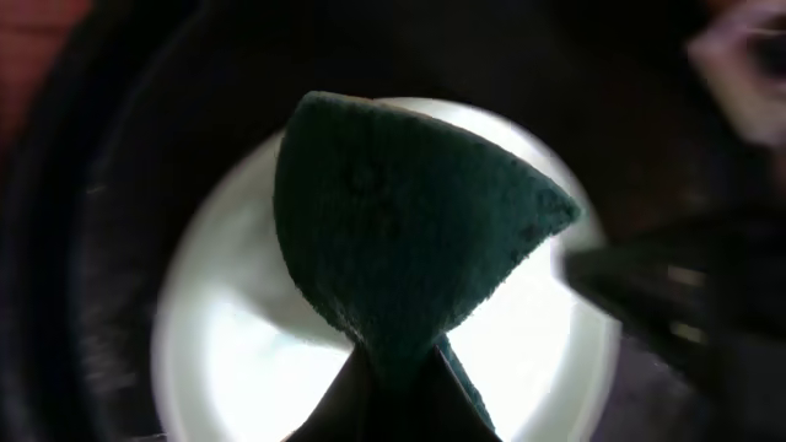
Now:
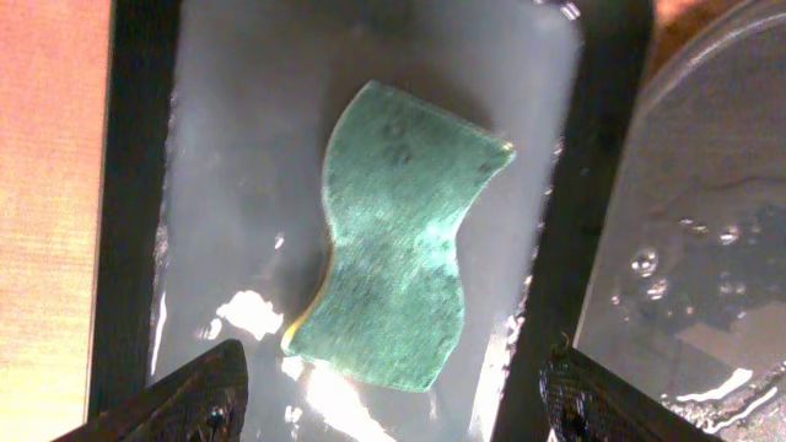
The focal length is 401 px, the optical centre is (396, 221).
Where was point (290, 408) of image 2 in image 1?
out of view
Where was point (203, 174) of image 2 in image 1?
out of view
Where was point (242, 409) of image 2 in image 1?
on the gripper
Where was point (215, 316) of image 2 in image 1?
out of view
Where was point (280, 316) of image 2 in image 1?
out of view
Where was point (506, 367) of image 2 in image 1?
out of view
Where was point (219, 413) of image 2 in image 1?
on the gripper
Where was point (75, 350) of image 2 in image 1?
out of view
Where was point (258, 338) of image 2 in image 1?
out of view
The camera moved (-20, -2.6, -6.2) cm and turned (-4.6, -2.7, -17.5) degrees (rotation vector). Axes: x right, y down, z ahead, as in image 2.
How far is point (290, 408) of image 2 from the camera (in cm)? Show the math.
In image 1: out of view, so can't triangulate
Estimated depth ≈ 19.1 cm
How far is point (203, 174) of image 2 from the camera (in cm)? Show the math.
In image 1: out of view, so can't triangulate
Estimated depth ≈ 16.4 cm
